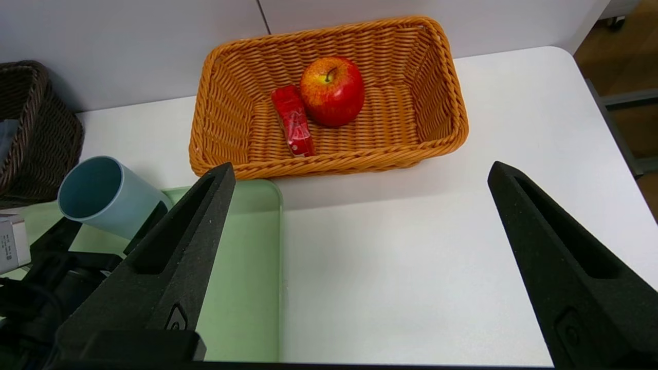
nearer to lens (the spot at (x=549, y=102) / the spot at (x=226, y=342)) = The spot at (x=226, y=342).
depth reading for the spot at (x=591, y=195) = 38.6cm.
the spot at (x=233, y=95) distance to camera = 44.5cm.
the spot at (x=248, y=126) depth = 45.7cm.
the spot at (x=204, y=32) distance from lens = 41.7cm.
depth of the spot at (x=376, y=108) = 44.8cm.
